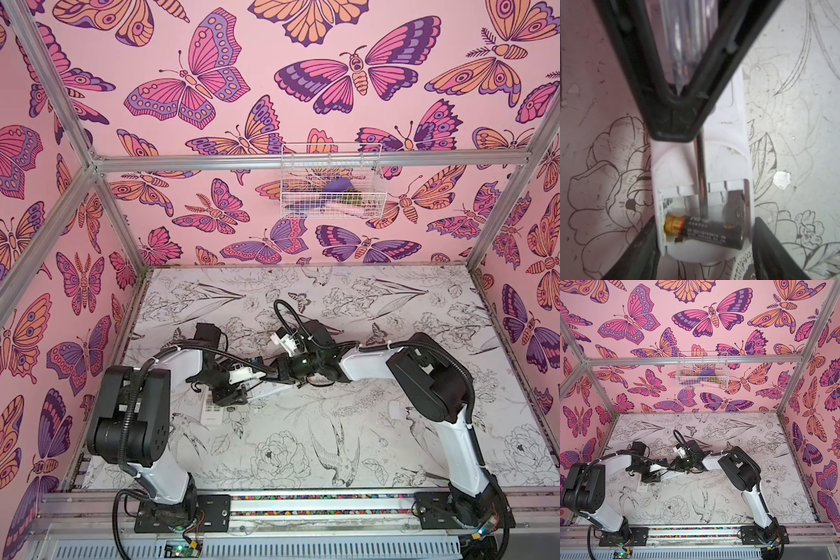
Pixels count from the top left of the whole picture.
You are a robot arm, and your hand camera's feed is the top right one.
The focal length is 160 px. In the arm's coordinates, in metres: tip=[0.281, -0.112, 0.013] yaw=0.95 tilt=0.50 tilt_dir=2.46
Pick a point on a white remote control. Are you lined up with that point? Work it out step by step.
White remote control: pixel (721, 157)
Where the gripper would land: (704, 227)
Gap right in the picture ~ 0.009 m
Gap up in the picture ~ 0.039 m
Picture right, in the arm's axes = (cos(yaw), sin(yaw)) = (cos(0.95), sin(0.95)) = (0.582, 0.813)
Picture up, in the arm's axes = (-sin(yaw), cos(yaw)) = (-0.813, 0.582)
Move = gap right * picture right + gap up * picture up = 0.009 * (0.582, 0.813) + 0.039 * (-0.813, 0.582) = (-0.026, 0.030) m
Goal = tip + move = (0.281, -0.112) + (-0.026, 0.030) = (0.255, -0.082) m
Distance to move = sqrt((-0.026)**2 + 0.030**2) = 0.040 m
Lined up (within 0.02 m)? 0.040 >= 0.02, so no
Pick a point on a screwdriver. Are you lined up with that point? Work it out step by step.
Screwdriver: pixel (700, 170)
Where the gripper would land: (704, 227)
Gap right in the picture ~ -0.002 m
Gap up in the picture ~ 0.034 m
Picture right, in the arm's axes = (cos(yaw), sin(yaw)) = (cos(0.95), sin(0.95)) = (0.582, 0.813)
Picture up, in the arm's axes = (-sin(yaw), cos(yaw)) = (-0.813, 0.582)
Move = gap right * picture right + gap up * picture up = -0.002 * (0.582, 0.813) + 0.034 * (-0.813, 0.582) = (-0.029, 0.018) m
Goal = tip + move = (0.281, -0.112) + (-0.029, 0.018) = (0.252, -0.094) m
Distance to move = sqrt((-0.029)**2 + 0.018**2) = 0.034 m
Lined up (within 0.02 m)? 0.034 >= 0.02, so no
